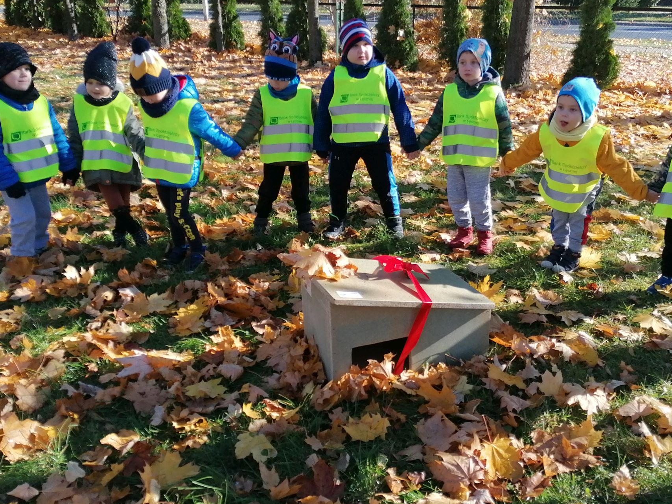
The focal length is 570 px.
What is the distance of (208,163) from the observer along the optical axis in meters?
7.18

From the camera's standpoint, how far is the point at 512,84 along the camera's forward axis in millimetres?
11821

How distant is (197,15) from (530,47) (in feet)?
98.5

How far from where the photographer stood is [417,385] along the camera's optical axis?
321 cm

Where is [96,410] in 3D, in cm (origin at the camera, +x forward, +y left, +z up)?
(327, 133, -88)

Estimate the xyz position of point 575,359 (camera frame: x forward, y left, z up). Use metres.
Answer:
(3.42, -1.47, -0.66)

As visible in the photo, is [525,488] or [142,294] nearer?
[525,488]

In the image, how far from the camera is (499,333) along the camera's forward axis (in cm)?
365

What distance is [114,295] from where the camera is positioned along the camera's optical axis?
4.42m

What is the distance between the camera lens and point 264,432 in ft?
9.79

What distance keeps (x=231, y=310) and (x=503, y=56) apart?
42.1ft

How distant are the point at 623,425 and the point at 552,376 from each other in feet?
1.48

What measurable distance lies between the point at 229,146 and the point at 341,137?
0.95 m

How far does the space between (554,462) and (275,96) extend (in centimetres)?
360

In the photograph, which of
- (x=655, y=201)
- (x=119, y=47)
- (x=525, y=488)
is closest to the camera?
(x=525, y=488)

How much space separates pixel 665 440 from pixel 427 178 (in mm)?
4397

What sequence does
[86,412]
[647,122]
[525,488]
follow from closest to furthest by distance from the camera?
1. [525,488]
2. [86,412]
3. [647,122]

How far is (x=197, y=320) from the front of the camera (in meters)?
3.97

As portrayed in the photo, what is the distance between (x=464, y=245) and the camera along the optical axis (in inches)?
196

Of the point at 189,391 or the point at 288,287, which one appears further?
the point at 288,287

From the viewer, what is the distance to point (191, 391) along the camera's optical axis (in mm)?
3248

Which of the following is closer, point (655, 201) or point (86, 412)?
point (86, 412)

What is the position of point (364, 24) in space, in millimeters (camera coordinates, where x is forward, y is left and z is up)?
(4757, -241, 1908)
